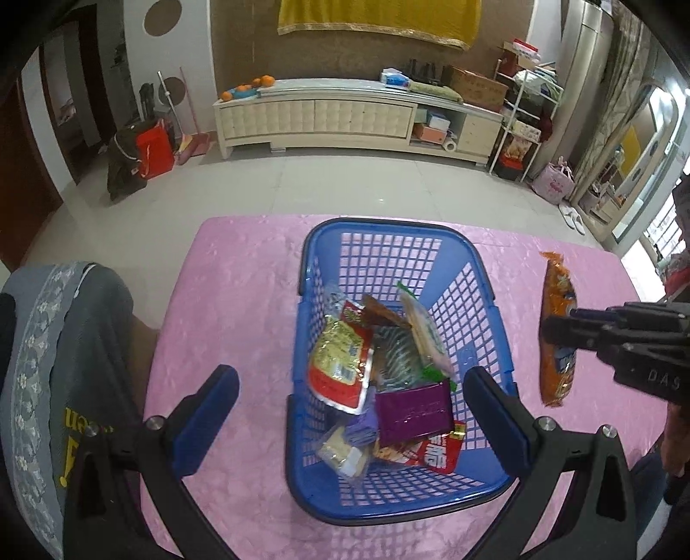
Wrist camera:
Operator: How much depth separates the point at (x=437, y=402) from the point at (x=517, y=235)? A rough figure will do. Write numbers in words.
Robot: twenty-four centimetres
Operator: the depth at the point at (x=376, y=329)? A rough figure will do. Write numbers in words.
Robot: thirty centimetres
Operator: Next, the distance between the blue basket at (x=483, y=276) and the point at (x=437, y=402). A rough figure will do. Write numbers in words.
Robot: thirteen centimetres
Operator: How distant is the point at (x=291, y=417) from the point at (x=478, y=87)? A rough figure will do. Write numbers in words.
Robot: one hundred seventy-nine centimetres
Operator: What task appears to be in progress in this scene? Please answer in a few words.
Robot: Sorting packaged items with grippers
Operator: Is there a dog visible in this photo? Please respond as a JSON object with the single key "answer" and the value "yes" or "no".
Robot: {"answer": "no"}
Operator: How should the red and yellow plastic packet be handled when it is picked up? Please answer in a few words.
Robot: Grip gently to avoid crushing it
